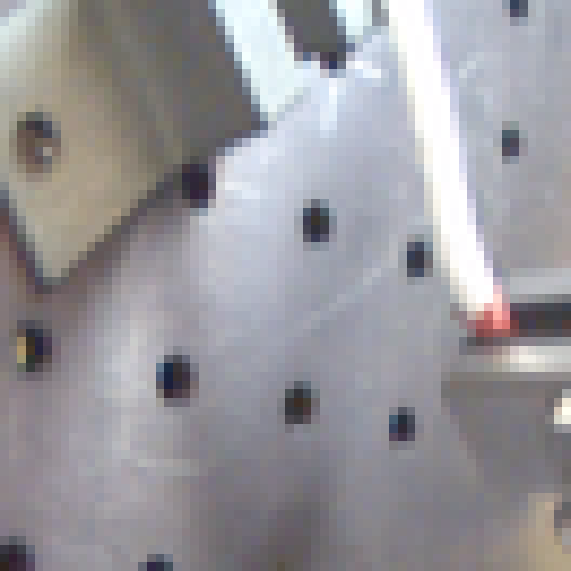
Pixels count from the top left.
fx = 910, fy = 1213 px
<question>distance from camera to the spot at pixel (506, 116) in cm? Number only.</question>
<answer>19.1</answer>
<question>Kindly provide the distance between the spot at pixel (436, 402) and the spot at pixel (333, 384). (in cm) Number only.</question>
<answer>2.6</answer>
<question>How far does the spot at pixel (436, 402) lie from the point of view of this shot in cm? Number only.</question>
<answer>17.7</answer>
